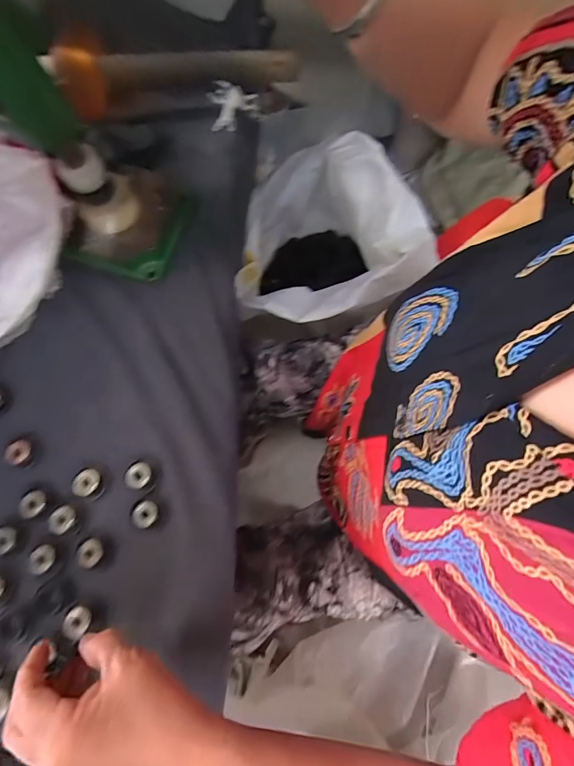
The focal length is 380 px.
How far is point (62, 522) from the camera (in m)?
0.357
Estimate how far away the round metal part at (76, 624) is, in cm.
33.8
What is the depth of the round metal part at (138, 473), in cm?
36.7
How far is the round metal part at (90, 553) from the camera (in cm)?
35.5
